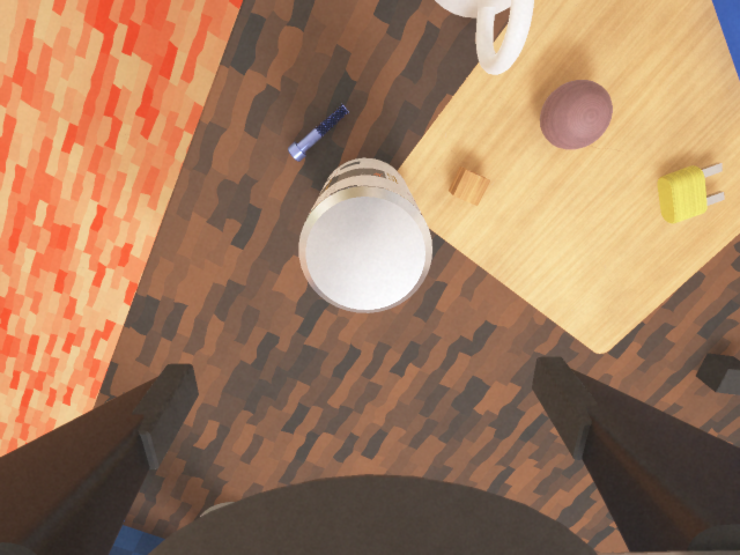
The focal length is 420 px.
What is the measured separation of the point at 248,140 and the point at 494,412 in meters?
0.318

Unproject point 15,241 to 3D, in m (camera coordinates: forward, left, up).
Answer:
(1.027, 0.873, 0.090)

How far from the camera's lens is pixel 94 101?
908mm

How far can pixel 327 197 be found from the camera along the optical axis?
7.68 inches

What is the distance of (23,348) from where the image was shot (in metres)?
1.143

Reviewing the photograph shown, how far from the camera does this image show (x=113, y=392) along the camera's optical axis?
1.244ft

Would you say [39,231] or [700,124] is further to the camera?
[39,231]

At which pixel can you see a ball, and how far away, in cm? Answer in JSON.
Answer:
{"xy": [576, 115], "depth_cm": 25.4}

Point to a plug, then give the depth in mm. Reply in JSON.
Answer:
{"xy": [687, 192], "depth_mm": 297}

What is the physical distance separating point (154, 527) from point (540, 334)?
1.462ft

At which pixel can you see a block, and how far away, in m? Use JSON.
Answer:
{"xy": [468, 186], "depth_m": 0.292}

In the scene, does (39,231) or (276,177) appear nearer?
(276,177)

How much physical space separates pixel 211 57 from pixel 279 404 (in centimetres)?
80.2

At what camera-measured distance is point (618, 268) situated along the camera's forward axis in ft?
1.107

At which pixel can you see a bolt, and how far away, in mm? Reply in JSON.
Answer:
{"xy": [316, 134], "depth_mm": 287}

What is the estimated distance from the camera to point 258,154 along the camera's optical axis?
0.301m

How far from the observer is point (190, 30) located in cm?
85.9

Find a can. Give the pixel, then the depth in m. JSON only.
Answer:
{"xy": [365, 239], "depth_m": 0.199}

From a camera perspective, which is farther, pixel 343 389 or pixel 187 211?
pixel 343 389

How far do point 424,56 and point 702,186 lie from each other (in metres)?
0.216

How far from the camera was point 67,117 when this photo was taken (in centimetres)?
92.0

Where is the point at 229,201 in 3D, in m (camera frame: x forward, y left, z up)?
(0.314, 0.106, 0.057)
